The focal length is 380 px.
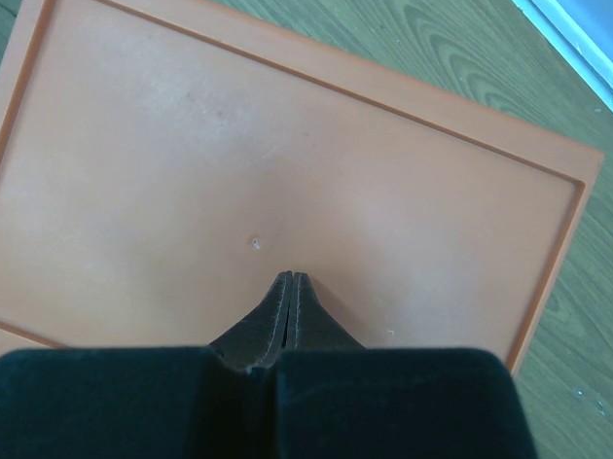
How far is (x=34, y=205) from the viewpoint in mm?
141

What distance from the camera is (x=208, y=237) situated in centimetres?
14.2

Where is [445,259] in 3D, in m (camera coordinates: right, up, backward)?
(0.052, -0.011, -0.143)

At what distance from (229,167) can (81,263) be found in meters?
0.066

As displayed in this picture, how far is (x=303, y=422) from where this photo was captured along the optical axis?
30 mm

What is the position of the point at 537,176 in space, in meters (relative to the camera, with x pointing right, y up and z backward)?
(0.086, 0.020, -0.141)

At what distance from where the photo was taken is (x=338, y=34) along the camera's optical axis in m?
0.282

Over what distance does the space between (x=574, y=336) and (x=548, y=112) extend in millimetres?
175

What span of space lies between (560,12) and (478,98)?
3.55 inches

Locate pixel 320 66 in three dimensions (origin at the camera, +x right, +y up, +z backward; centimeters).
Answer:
(0.5, 5.8, -13.7)

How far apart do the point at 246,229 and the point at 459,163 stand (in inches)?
3.24

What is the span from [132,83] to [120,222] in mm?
51

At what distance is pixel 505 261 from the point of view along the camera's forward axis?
0.143 metres

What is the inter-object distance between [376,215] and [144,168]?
0.285 ft

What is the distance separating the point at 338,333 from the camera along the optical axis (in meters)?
0.087

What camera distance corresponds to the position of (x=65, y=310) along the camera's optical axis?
0.144m

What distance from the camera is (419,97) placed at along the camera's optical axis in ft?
0.451

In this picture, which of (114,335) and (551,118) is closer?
(114,335)

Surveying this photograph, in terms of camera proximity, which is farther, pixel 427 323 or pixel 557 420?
pixel 557 420

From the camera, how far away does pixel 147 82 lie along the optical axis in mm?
138

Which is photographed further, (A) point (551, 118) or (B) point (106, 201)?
(A) point (551, 118)
